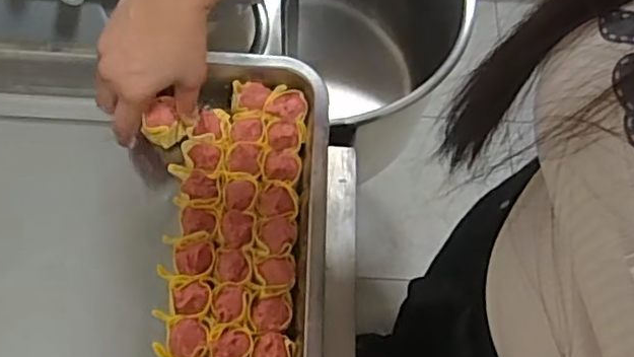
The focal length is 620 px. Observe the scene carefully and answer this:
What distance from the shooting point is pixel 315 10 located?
3.806ft

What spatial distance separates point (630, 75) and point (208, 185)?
0.347 metres

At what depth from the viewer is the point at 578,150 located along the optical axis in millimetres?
204

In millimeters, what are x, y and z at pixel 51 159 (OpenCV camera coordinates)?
(-224, -16, 525)

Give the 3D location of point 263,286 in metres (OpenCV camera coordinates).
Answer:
(-0.040, 0.080, 0.457)

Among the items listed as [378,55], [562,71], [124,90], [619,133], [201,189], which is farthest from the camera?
[378,55]

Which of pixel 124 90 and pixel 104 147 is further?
pixel 104 147

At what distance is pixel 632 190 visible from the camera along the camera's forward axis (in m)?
0.185

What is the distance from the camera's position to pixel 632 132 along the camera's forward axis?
0.612 feet

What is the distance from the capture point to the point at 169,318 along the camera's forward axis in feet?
1.475

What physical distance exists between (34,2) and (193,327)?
1.431ft

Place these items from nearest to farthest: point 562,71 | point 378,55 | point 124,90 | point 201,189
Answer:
point 562,71 < point 124,90 < point 201,189 < point 378,55

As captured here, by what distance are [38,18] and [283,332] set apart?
0.475 m

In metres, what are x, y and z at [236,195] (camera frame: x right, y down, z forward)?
(-0.062, 0.013, 0.483)

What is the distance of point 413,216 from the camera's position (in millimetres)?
1362

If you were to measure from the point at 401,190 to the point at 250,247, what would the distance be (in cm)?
91.5

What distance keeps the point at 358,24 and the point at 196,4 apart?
812 mm

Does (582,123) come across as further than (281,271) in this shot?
No

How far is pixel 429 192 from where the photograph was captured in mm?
1364

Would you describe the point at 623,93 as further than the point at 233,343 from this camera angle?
No

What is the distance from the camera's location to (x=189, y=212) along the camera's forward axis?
47.8 cm

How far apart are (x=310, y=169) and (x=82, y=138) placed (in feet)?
0.647

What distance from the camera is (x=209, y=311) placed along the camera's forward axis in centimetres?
45.0
